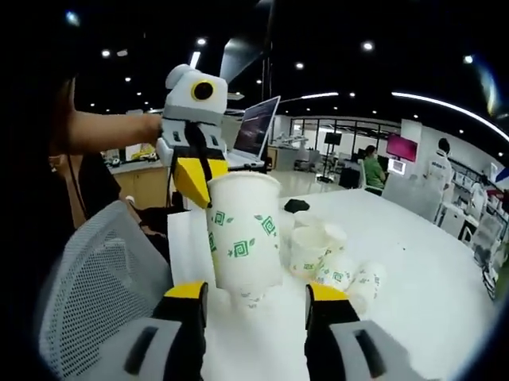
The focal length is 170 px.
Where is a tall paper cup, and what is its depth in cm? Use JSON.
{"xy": [242, 216], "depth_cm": 11.5}
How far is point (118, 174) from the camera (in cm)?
136.7
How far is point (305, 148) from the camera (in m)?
4.699
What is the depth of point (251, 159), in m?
0.592
